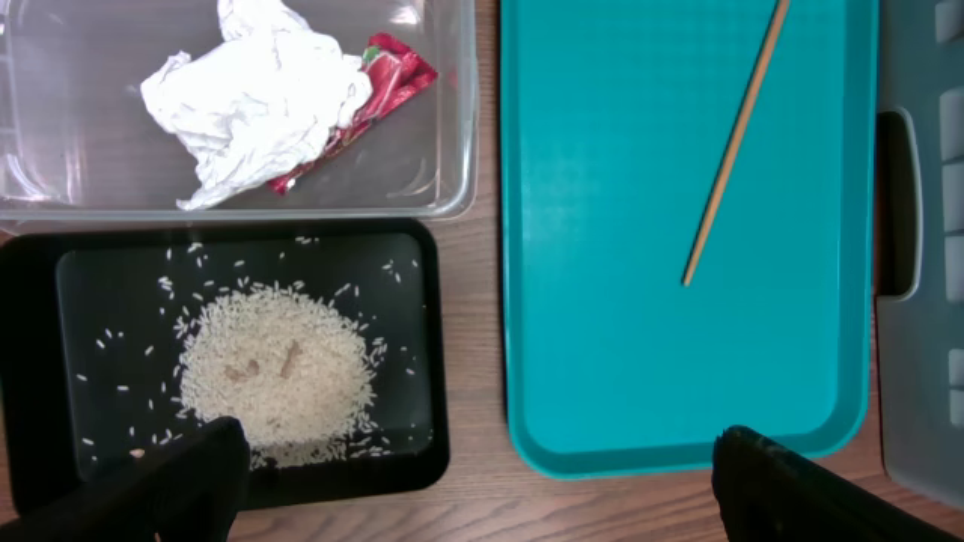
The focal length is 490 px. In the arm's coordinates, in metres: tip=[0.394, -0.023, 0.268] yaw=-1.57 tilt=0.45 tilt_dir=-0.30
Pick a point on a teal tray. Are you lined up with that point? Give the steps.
Teal tray: at (651, 362)
Going straight down, the gripper lands at: (430, 306)
Gap right in the picture ≈ 0.176 m
Gap up in the picture ≈ -0.045 m
Picture right, in the arm's axes = (cos(yaw), sin(yaw)) = (cos(-1.57), sin(-1.57)) = (0.001, -1.000)
Picture up, in the arm's axes = (-sin(yaw), cos(yaw)) = (1.000, 0.001)
Move = gap right · picture right + gap up · picture up = 0.176 · (0.001, -1.000) + (-0.045) · (1.000, 0.001) = (-0.045, -0.176) m
Goal = tip + move = (0.394, -0.023) + (-0.045, -0.176) = (0.349, -0.199) m
Length of the move = √((-0.045)² + (-0.176)²) = 0.182 m
Lined up (within 0.02 m)? 0.182 ≥ 0.02, so no
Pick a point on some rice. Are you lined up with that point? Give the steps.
Rice: at (295, 393)
Going straight down, the gripper lands at: (430, 306)
Gap right in the picture ≈ -0.096 m
Gap up in the picture ≈ -0.063 m
Picture right, in the arm's axes = (cos(yaw), sin(yaw)) = (cos(-1.57), sin(-1.57)) = (0.001, -1.000)
Picture up, in the arm's axes = (-sin(yaw), cos(yaw)) = (1.000, 0.001)
Move = gap right · picture right + gap up · picture up = -0.096 · (0.001, -1.000) + (-0.063) · (1.000, 0.001) = (-0.063, 0.096) m
Goal = tip + move = (0.394, -0.023) + (-0.063, 0.096) = (0.331, 0.073) m
Length of the move = √((-0.063)² + 0.096²) = 0.115 m
Lined up (within 0.02 m)? 0.115 ≥ 0.02, so no
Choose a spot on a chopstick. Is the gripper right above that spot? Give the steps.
Chopstick: at (750, 97)
Going straight down, the gripper lands at: (430, 306)
Gap right in the picture ≈ 0.252 m
Gap up in the picture ≈ 0.167 m
Picture right, in the arm's axes = (cos(yaw), sin(yaw)) = (cos(-1.57), sin(-1.57)) = (0.001, -1.000)
Picture up, in the arm's axes = (-sin(yaw), cos(yaw)) = (1.000, 0.001)
Move = gap right · picture right + gap up · picture up = 0.252 · (0.001, -1.000) + 0.167 · (1.000, 0.001) = (0.167, -0.252) m
Goal = tip + move = (0.394, -0.023) + (0.167, -0.252) = (0.561, -0.275) m
Length of the move = √(0.167² + (-0.252)²) = 0.302 m
Lined up (within 0.02 m)? 0.302 ≥ 0.02, so no
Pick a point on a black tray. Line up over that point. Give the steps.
Black tray: at (79, 277)
Going straight down, the gripper lands at: (430, 306)
Gap right in the picture ≈ -0.239 m
Gap up in the picture ≈ 0.020 m
Picture right, in the arm's axes = (cos(yaw), sin(yaw)) = (cos(-1.57), sin(-1.57)) = (0.001, -1.000)
Picture up, in the arm's axes = (-sin(yaw), cos(yaw)) = (1.000, 0.001)
Move = gap right · picture right + gap up · picture up = -0.239 · (0.001, -1.000) + 0.020 · (1.000, 0.001) = (0.020, 0.239) m
Goal = tip + move = (0.394, -0.023) + (0.020, 0.239) = (0.414, 0.216) m
Length of the move = √(0.020² + 0.239²) = 0.240 m
Already lined up (within 0.02 m)? 0.240 ≥ 0.02, so no
